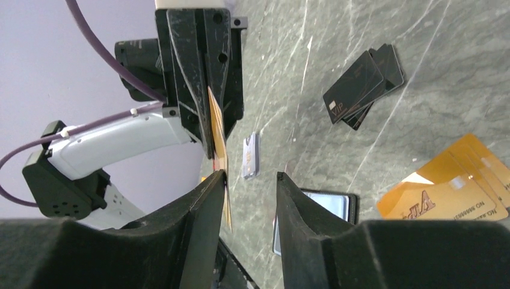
Tell me the sideways offset of the edge-on orange card located at x=218, y=126 relative to the end effector. [millimeters] Answer: Left by 23 mm
How much approach distance remains between the fingertips and the edge-on orange card located at x=218, y=126 (millimeters)? Answer: Roughly 41 mm
